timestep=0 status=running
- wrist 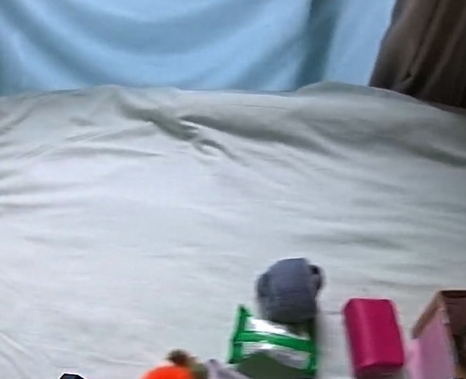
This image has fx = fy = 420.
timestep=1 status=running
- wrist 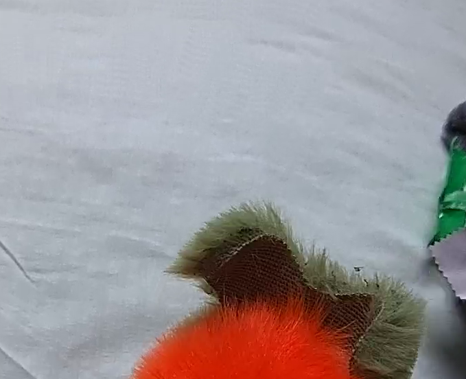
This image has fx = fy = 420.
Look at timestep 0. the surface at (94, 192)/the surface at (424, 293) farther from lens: surface at (94, 192)
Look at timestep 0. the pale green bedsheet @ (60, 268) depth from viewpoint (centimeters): 61.2
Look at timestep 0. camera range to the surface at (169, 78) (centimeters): 105.0
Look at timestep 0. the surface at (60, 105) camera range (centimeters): 89.5
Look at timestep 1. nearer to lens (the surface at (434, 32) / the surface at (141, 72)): surface at (141, 72)
